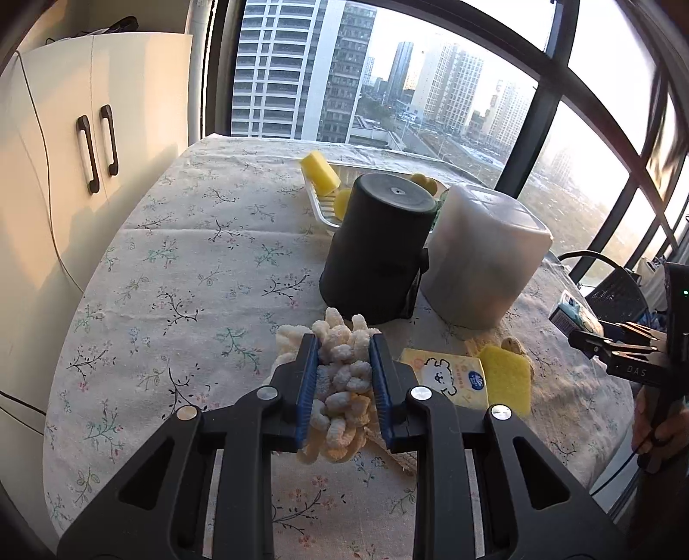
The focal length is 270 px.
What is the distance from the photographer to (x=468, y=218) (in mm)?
207

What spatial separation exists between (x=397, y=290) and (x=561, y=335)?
0.935 feet

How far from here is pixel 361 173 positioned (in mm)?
441

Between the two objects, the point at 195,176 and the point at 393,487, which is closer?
the point at 393,487

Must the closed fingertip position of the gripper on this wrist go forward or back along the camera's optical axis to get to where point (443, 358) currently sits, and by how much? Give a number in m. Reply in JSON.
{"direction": "forward", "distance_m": 0.067}

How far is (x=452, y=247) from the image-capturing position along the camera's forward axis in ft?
0.753

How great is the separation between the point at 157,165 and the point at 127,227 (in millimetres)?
321

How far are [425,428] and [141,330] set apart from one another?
230 mm

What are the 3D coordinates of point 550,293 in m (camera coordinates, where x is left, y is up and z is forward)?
(-0.353, -0.030, 0.349)

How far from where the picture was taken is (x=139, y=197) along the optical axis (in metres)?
0.422

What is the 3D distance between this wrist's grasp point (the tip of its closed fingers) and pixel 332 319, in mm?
14

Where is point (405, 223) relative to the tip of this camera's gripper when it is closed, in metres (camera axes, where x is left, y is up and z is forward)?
(-0.045, 0.071, 0.049)

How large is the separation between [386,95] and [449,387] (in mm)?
922

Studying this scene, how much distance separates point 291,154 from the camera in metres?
0.505

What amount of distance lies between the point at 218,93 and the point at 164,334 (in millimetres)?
727

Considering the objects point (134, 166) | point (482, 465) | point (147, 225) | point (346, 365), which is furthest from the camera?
point (134, 166)

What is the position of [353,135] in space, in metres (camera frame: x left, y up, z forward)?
(-0.040, 0.507, 0.868)

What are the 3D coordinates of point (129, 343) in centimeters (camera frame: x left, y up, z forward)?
(18.2, -5.8, 16.8)

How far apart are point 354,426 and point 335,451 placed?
1.4cm

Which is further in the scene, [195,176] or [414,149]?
[414,149]

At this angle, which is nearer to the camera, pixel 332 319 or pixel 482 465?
pixel 482 465

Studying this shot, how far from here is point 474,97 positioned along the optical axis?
2.415 ft

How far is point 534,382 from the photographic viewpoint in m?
0.220

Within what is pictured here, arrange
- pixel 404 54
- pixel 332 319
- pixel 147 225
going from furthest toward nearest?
pixel 404 54, pixel 147 225, pixel 332 319

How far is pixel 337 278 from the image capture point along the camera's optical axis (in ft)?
0.749

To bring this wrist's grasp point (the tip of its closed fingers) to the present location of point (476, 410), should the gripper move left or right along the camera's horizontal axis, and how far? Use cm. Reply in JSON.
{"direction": "right", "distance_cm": 4.3}

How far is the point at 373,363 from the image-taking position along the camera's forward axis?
0.102 m
